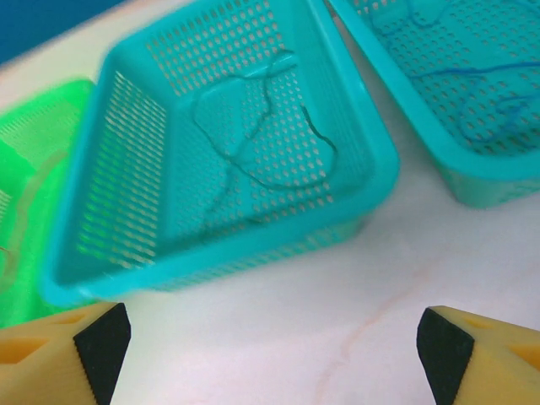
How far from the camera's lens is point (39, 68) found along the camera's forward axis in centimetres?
47.5

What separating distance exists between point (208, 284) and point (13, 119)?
0.384 m

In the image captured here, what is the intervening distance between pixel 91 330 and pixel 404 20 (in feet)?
1.459

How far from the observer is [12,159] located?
0.494 meters

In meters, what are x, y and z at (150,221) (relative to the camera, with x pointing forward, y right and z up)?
(0.346, -0.123, -0.020)

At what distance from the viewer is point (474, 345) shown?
0.070 meters

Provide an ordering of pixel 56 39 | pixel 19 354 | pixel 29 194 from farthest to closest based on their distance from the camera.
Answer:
pixel 29 194 > pixel 56 39 > pixel 19 354

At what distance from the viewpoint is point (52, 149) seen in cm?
49.1

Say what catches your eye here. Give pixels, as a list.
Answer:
- blue cable (472, 70)
- teal-green cable (232, 160)

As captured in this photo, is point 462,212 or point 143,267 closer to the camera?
point 143,267

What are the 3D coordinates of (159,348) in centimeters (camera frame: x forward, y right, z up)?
(29.4, -9.8, -13.0)

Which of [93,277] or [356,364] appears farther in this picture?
[93,277]

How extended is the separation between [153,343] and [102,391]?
23.9 centimetres

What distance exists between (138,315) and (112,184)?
0.131 m

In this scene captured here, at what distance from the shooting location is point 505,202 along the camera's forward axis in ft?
0.815

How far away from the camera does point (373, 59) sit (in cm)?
22.4

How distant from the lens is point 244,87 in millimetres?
436

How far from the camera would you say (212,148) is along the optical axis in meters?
0.398
